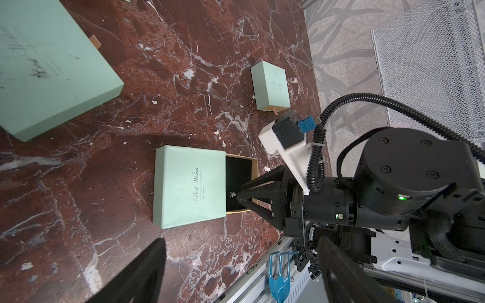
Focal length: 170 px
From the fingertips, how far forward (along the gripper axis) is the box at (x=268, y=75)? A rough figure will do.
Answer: 0.34 meters
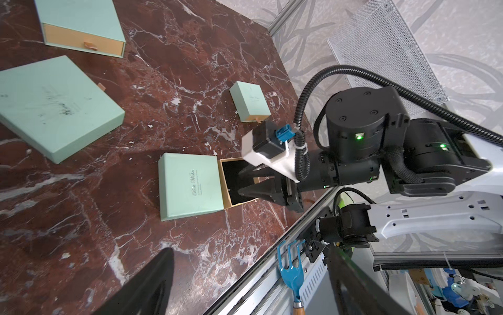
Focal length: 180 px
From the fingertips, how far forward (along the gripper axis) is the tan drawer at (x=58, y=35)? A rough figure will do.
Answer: 0.22 meters
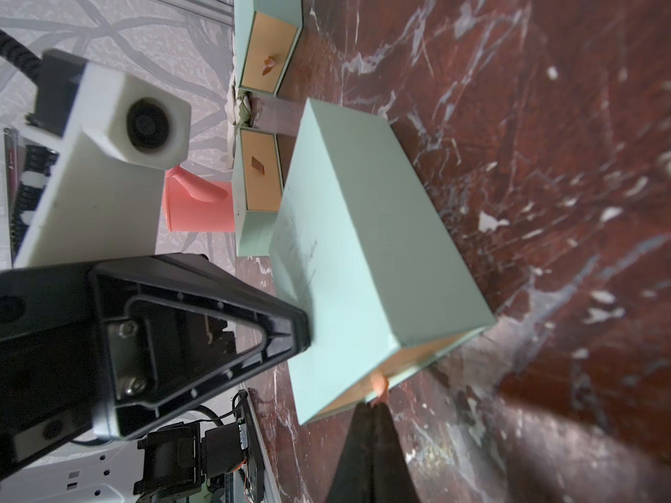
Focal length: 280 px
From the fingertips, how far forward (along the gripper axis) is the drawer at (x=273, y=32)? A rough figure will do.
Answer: 0.20 meters
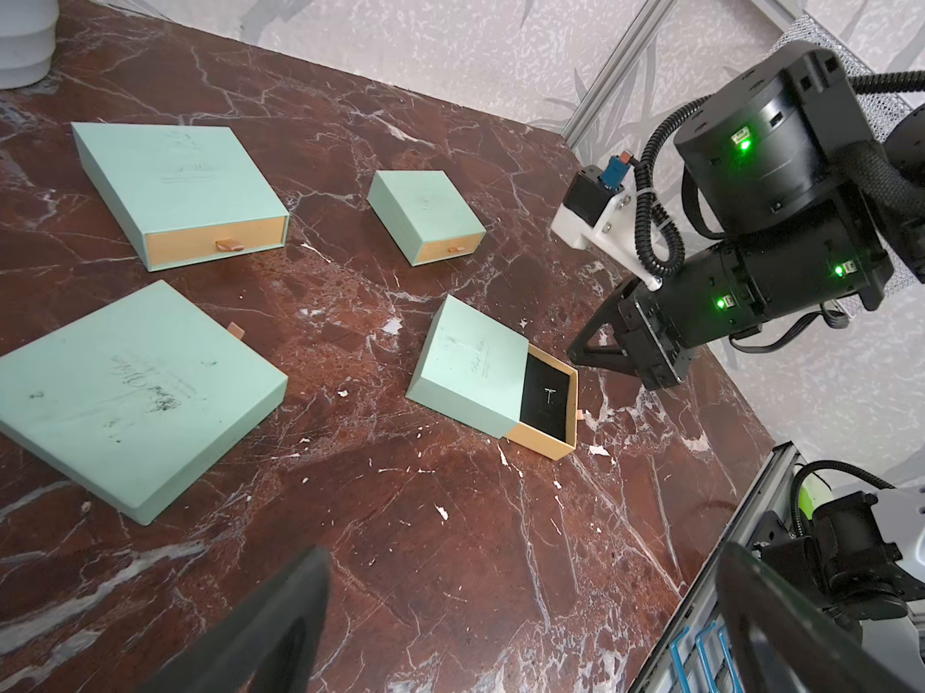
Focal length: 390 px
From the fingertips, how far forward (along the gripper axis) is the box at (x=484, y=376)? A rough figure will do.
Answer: 0.23 meters
